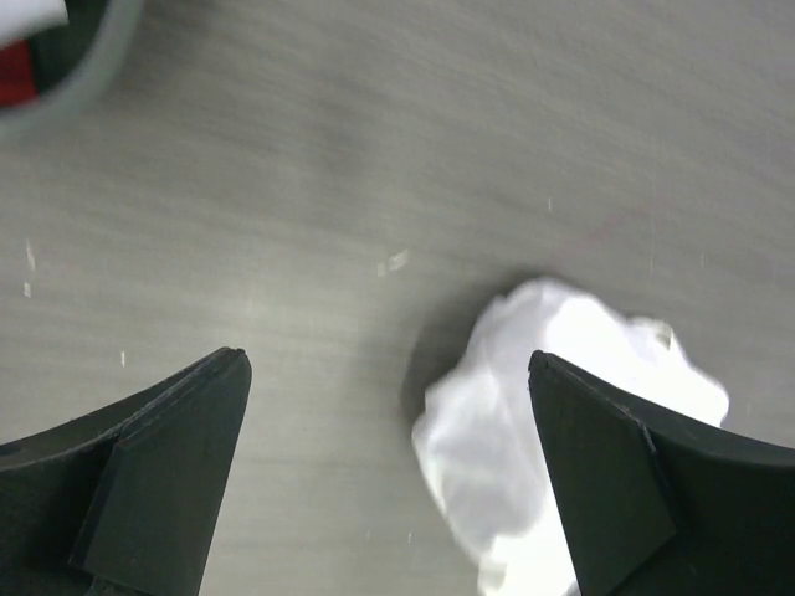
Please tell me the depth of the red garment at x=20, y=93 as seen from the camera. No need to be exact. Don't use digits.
two hundred fifteen millimetres
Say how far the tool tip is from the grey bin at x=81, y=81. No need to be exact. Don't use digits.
one hundred ninety-eight millimetres
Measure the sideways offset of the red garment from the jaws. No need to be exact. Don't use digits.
left: one hundred sixty-four millimetres
